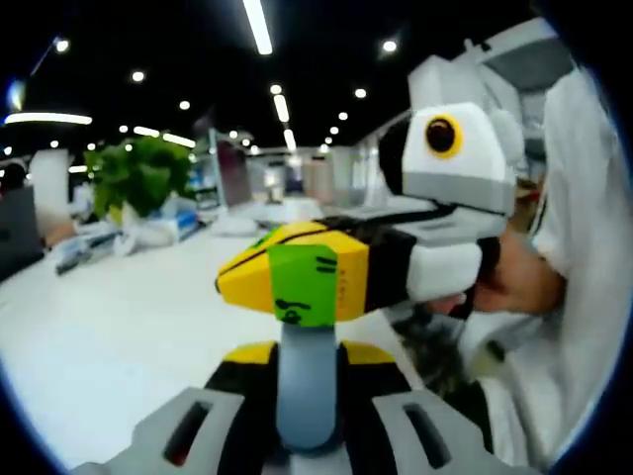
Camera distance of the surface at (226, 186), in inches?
20.4in

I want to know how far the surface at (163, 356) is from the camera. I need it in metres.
0.103m

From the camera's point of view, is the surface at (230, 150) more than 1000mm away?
no

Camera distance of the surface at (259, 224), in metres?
0.479m

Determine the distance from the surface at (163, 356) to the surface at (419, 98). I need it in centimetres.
318.0cm

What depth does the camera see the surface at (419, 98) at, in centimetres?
203.0cm

